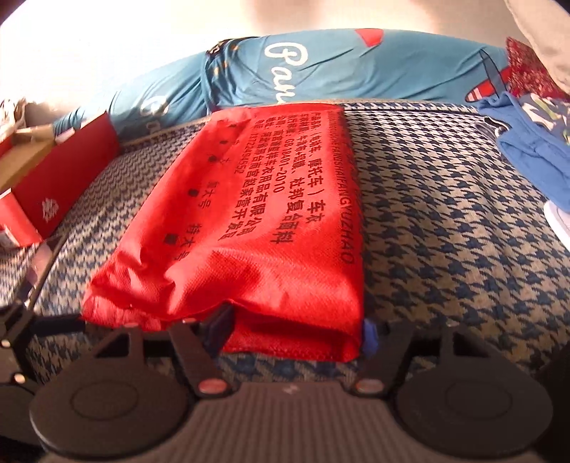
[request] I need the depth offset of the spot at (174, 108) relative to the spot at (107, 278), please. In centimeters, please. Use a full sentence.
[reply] With the spot at (107, 278) set to zero depth, the spot at (174, 108) sits at 31.8 cm.
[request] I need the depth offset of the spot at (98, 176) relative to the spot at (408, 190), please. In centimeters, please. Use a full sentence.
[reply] With the spot at (408, 190) set to zero depth, the spot at (98, 176) sits at 20.0 cm.
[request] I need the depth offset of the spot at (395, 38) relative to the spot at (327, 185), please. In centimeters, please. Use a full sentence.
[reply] With the spot at (327, 185) set to zero depth, the spot at (395, 38) sits at 17.5 cm.
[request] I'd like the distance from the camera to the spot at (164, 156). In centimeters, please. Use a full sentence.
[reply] The estimated depth of the spot at (164, 156) from the camera is 42.2 cm.
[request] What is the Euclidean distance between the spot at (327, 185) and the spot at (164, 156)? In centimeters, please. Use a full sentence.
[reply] In the real scene, the spot at (327, 185) and the spot at (164, 156) are separated by 35.5 cm, point to point.
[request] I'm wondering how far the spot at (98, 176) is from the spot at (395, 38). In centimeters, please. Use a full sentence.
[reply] The spot at (395, 38) and the spot at (98, 176) sit about 68.2 cm from each other.
